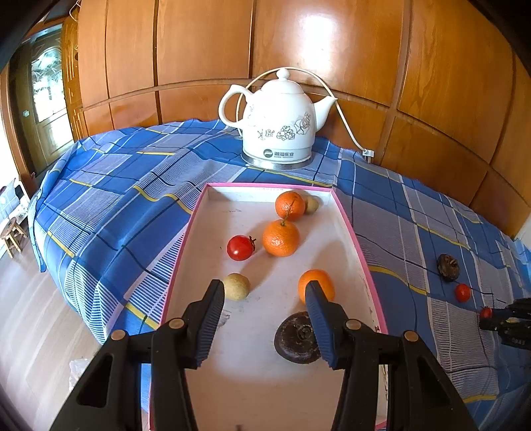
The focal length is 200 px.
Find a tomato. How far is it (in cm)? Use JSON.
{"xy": [240, 247], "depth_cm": 20.9}
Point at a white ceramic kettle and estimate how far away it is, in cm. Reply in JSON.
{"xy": [278, 129], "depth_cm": 32.5}
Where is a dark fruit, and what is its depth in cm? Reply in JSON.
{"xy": [297, 338], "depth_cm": 14.0}
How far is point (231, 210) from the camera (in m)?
0.280
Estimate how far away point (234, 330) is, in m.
0.165
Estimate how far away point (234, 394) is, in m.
0.123
